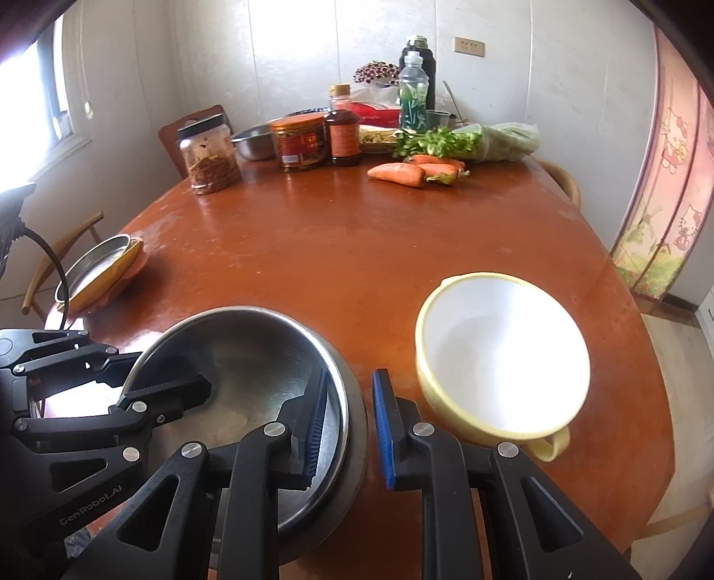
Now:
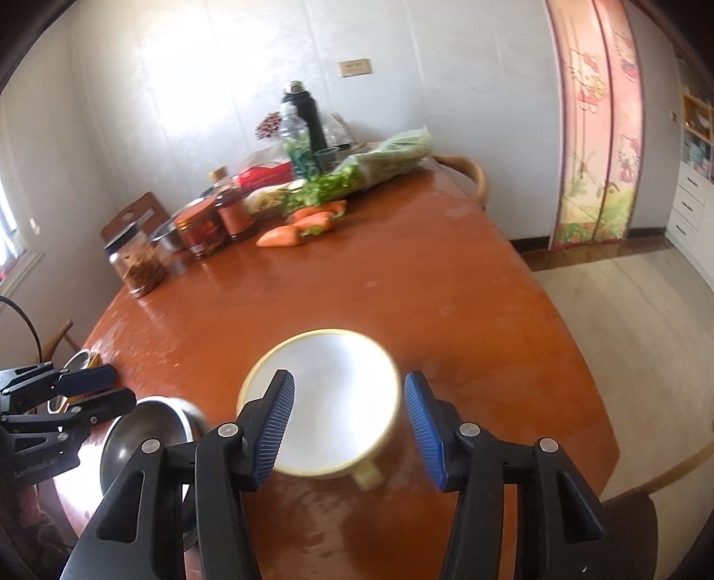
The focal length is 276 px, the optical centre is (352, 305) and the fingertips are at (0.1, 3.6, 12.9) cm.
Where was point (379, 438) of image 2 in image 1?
[577, 412]
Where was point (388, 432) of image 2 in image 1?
[581, 408]
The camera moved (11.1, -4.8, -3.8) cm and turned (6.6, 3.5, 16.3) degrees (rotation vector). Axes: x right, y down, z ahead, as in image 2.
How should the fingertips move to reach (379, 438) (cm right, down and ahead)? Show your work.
Same point in image 1: (577, 412)
Lens distortion: too large to triangulate
Depth: about 14.2 cm
Right of the camera: about 1.6 cm
Down from the camera: about 7.5 cm
From the fingertips = (right, down, depth) - fingertips = (1.6, 7.5, 14.2) - (0.1, 3.6, 12.9) = (1.5, 3.9, 1.3) cm
Between the fingers? no
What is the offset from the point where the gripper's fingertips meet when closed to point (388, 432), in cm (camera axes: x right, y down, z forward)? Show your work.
Same point in image 1: (581, 408)
Lens distortion: too large to triangulate
Depth: about 14.4 cm
Right of the camera: about 2.1 cm
Down from the camera: about 7.2 cm
From the fingertips = (right, down, depth) - fingertips = (2.1, 7.2, 14.4) - (0.1, 3.6, 12.9) = (2.0, 3.6, 1.5) cm
Between the fingers? no
